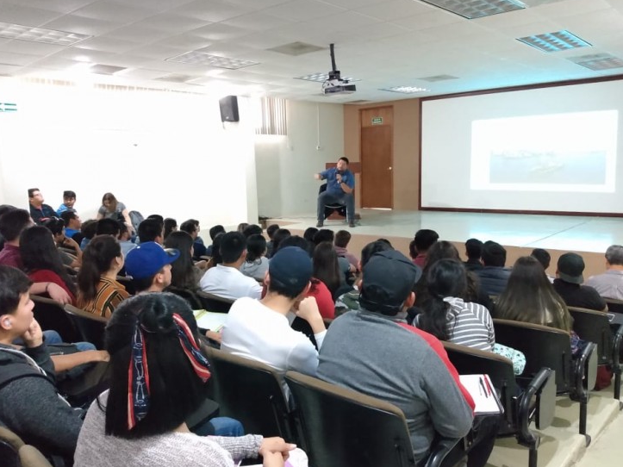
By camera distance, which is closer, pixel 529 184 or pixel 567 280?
pixel 567 280

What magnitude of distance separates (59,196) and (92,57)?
268 cm

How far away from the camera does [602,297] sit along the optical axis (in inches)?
127

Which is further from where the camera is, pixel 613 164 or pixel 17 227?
pixel 613 164

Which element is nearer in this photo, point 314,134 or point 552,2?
point 552,2

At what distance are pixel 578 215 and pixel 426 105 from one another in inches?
156

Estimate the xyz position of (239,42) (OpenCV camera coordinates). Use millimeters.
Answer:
(-851, -2246, 5989)

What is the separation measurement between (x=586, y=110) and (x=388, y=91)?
3681mm

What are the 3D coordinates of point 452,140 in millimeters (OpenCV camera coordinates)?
(3061, -2005, 10905)

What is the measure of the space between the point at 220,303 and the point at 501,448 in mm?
1621

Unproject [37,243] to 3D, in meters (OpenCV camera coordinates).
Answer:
(-1.48, 0.05, 2.76)

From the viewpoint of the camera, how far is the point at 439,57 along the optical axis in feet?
23.2

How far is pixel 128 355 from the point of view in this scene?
976 mm

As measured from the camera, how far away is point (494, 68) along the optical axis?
793 cm

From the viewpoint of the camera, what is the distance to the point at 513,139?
32.8 feet

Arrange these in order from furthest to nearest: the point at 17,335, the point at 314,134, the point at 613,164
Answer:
the point at 314,134
the point at 613,164
the point at 17,335

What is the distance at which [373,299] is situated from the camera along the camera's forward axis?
1.50 meters

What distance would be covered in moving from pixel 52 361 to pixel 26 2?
12.8 ft

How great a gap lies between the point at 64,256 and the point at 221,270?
1.85 meters

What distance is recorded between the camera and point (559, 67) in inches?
313

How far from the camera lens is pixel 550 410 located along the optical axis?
207cm

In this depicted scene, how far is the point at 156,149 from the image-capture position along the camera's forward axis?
31.1ft

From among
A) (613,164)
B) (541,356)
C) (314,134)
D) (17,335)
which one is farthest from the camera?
(314,134)
